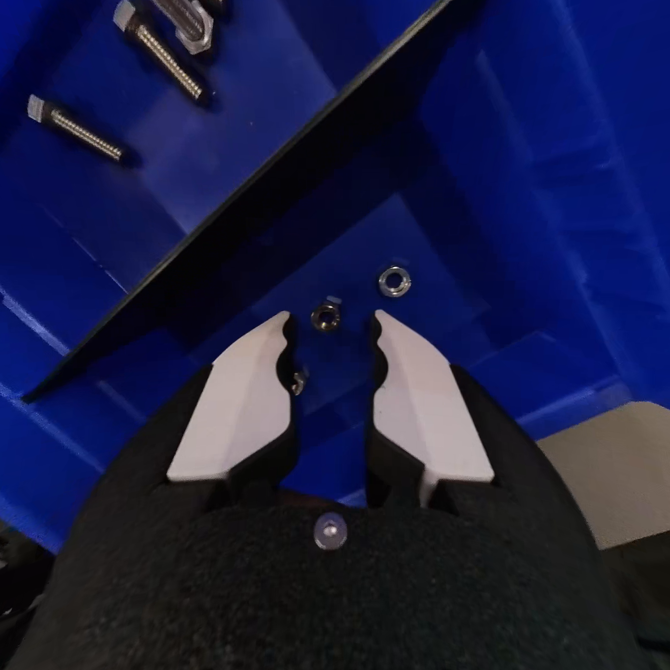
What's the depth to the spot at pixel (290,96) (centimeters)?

Depth: 12.7 cm.

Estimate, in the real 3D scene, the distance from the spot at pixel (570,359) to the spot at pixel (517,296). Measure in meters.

Approximately 0.039 m.

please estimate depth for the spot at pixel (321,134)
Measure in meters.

I'd say 0.079 m.

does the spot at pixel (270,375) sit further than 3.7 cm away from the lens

Yes.

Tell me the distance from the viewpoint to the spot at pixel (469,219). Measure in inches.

The depth is 5.5 in.

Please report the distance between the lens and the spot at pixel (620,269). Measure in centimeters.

It's 8.3 cm away.

